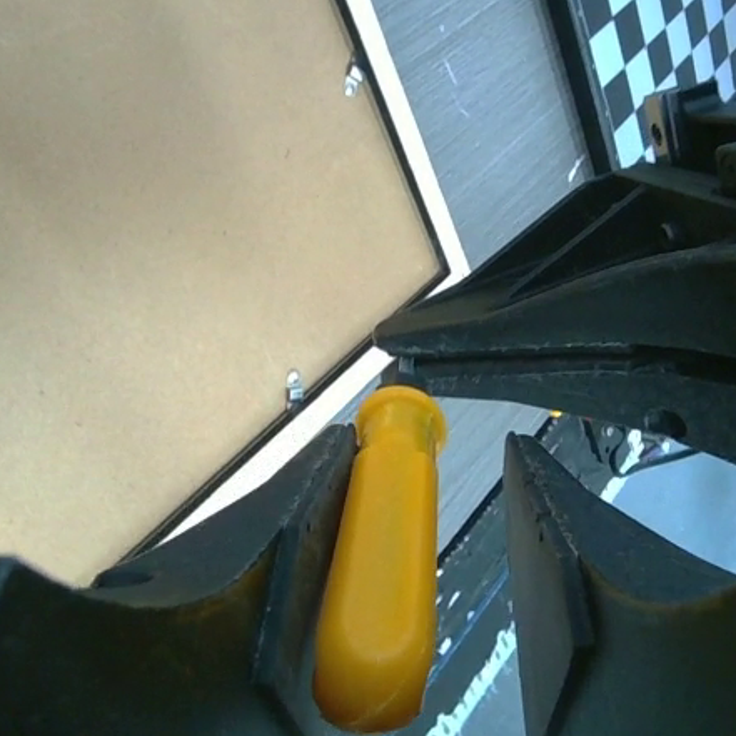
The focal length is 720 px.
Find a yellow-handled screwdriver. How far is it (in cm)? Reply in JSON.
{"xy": [378, 603], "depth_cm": 9.5}
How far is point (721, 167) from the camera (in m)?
0.14
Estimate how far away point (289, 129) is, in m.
0.35
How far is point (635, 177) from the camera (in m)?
0.18
